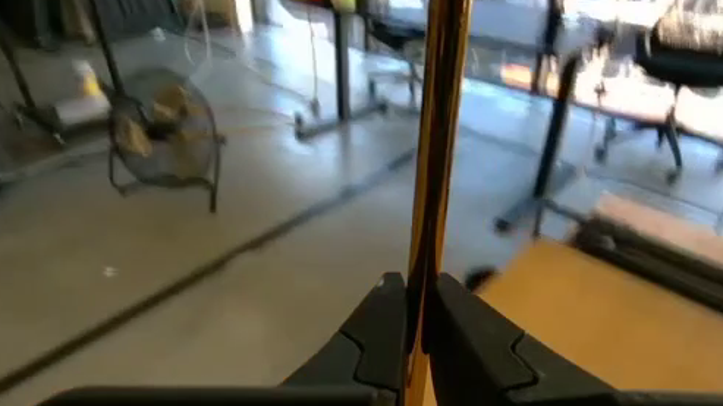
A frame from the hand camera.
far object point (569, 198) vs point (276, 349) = point (569, 198)
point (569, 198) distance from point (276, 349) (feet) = 5
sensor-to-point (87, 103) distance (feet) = 10
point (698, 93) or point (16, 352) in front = point (16, 352)
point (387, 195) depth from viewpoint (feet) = 8
